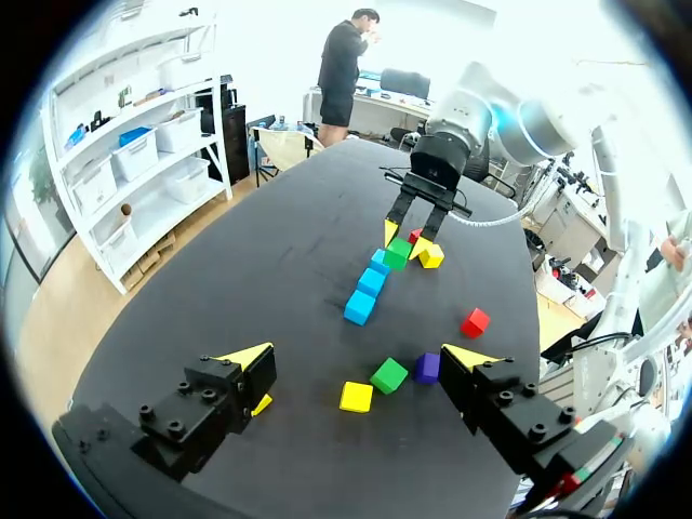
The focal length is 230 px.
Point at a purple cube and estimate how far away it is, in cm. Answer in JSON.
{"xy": [428, 361], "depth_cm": 24.9}
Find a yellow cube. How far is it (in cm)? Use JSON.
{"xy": [357, 395], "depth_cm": 21.4}
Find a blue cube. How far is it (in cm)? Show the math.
Position in the image: (359, 307)
Opposite edges: (352, 321), (365, 294)
Size in the image = √((365 − 352)² + (321 − 294)²) = 30 px
True size ≈ 4.0 cm
Distance = focal length × true size / size in the image = 230 × 4.0 / 30 = 30.7 cm
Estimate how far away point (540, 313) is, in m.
1.378
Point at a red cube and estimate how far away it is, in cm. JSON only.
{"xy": [477, 321], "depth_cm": 29.5}
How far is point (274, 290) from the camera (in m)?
0.316
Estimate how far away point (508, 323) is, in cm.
33.5
